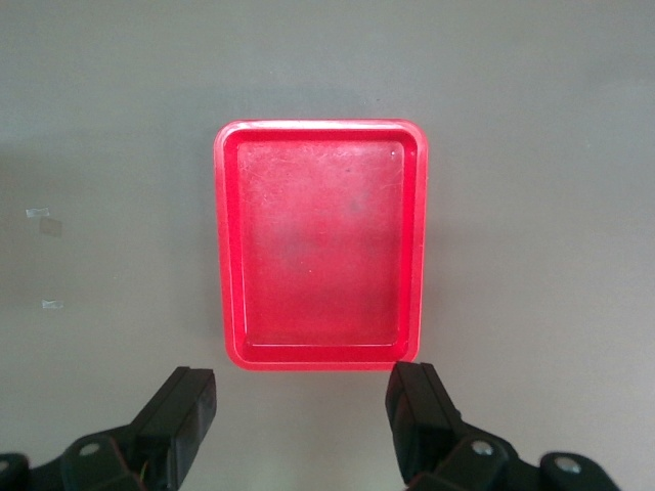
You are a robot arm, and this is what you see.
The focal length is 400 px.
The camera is 20.9 in above the table.
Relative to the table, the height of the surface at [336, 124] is 0.8 in.
